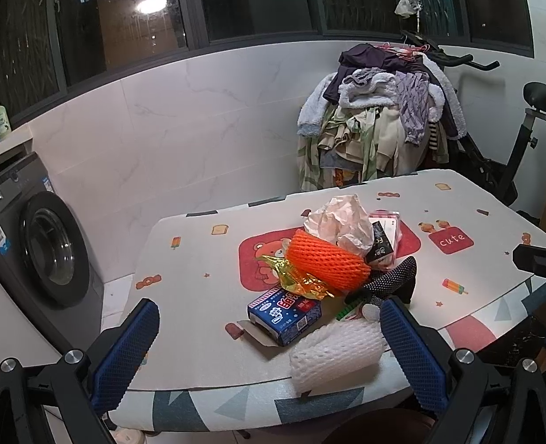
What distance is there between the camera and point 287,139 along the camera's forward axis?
1387 millimetres

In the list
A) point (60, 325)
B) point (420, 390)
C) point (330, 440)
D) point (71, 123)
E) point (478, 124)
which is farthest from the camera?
point (478, 124)

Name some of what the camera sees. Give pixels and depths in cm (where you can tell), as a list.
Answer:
- patterned table (468,210): 57.2 cm
- blue box (284,314): 37.9 cm
- washing machine (39,245): 84.4 cm
- black dotted glove (388,281): 35.4 cm
- exercise bike (508,169)
- white foam net (337,353)

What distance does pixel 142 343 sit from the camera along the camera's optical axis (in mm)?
91

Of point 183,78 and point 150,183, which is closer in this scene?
point 183,78

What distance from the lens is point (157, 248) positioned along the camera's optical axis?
25.21 inches

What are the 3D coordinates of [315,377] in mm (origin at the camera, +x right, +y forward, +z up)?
(52, 288, -188)

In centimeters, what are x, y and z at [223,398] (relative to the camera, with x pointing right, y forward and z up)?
(-6.6, 31.4, -24.2)

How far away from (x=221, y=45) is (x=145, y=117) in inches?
20.17

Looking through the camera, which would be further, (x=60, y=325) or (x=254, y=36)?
(x=254, y=36)

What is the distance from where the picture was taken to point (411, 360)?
80mm

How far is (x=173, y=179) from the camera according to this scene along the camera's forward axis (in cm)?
125.7

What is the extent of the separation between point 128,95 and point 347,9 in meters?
1.459

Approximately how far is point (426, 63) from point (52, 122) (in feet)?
5.534

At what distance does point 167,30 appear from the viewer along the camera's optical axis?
1.043 metres

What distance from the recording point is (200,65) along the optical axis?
1059mm

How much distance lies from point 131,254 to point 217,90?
0.955m

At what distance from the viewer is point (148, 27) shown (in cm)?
99.7
